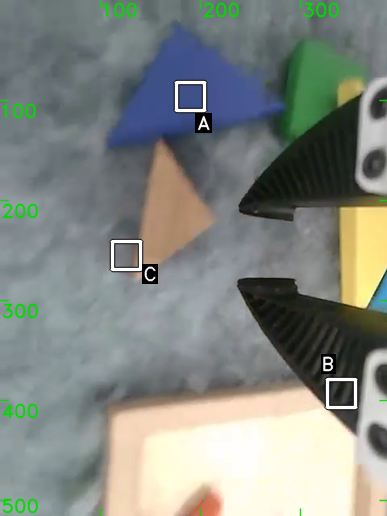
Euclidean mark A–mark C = 2 inches.
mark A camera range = 5 inches.
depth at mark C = 5 inches.
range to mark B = 3 inches.
